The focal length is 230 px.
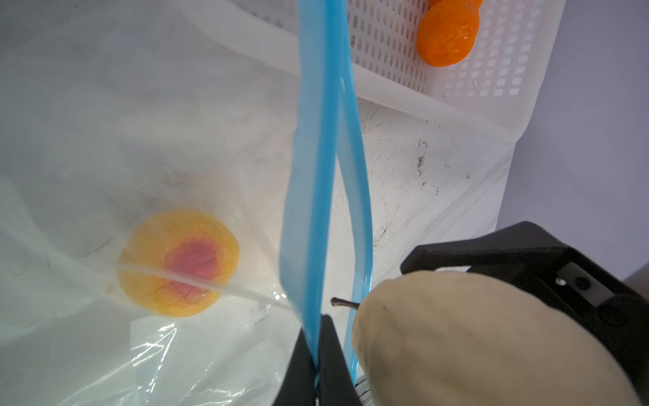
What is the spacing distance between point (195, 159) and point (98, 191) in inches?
2.44

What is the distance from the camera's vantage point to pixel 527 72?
0.806 ft

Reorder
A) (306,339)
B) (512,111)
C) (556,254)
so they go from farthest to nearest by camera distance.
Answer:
(512,111) → (556,254) → (306,339)

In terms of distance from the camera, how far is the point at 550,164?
51.2 centimetres

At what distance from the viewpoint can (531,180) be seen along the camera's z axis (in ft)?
1.774

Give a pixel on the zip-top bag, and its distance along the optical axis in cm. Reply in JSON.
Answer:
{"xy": [105, 105], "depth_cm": 14.4}

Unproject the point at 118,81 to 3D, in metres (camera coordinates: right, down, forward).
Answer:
(-0.127, -0.070, 0.145)

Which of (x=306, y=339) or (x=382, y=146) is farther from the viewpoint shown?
(x=382, y=146)

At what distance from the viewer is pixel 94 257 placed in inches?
6.23

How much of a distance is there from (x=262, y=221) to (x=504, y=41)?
0.328 metres

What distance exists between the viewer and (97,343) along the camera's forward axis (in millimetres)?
170

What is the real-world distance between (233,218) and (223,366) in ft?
0.483

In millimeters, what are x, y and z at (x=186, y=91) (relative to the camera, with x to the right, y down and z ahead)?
(-96, -73, 165)

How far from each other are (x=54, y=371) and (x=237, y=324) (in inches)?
4.93

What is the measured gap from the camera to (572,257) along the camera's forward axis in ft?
0.348

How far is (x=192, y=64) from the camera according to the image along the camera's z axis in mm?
164

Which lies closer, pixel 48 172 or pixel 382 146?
pixel 48 172

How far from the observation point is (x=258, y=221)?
0.714ft
